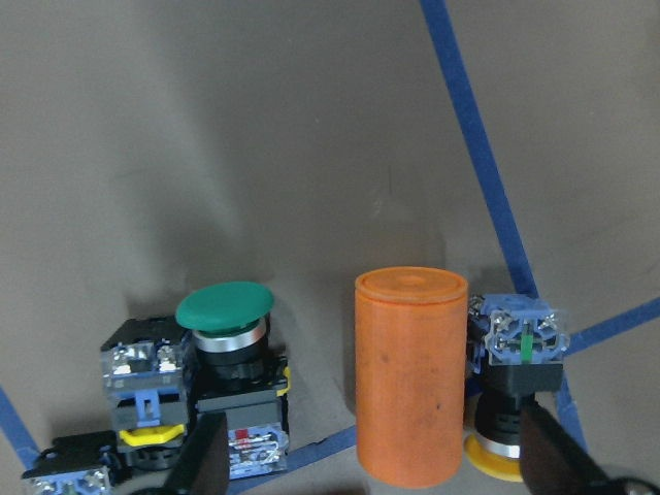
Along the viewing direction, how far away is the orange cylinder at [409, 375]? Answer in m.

0.189 m

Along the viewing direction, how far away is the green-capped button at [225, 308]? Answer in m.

0.191 m

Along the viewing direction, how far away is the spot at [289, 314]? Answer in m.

0.220 m

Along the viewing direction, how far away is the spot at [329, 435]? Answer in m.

0.235 m

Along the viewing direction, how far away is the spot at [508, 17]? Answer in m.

0.204 m

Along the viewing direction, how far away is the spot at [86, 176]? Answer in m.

0.200 m

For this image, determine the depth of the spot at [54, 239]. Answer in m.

0.204 m

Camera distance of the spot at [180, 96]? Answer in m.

0.198 m

